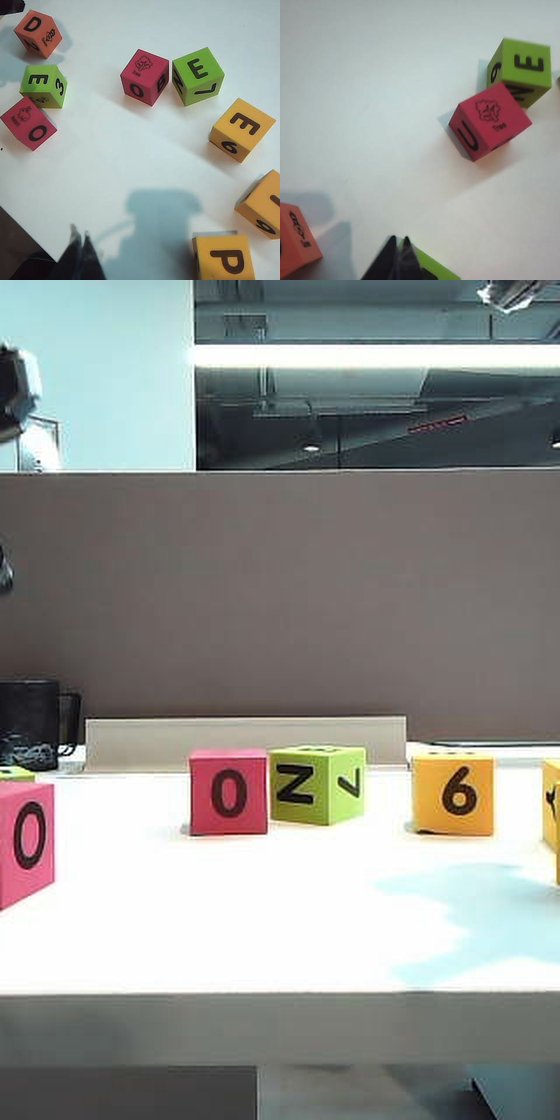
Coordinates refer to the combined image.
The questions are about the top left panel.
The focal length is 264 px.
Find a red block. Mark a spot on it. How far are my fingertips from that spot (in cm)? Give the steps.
Where the fingertips would meet: pixel (81, 242), depth ~ 9.6 cm
Red block: pixel (29, 122), depth ~ 38.0 cm
Ahead = object depth - fingertip depth = 38.0 - 9.6 = 28.4 cm
Right of the fingertips ~ -10.1 cm
Down from the fingertips ~ -6.0 cm
Distance = sqrt(ahead**2 + right**2 + down**2) = sqrt(28.4**2 + (-10.1)**2 + (-6.0)**2) = 30.7 cm
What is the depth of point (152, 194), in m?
0.356
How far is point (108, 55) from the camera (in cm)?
45.9
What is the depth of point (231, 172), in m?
0.346
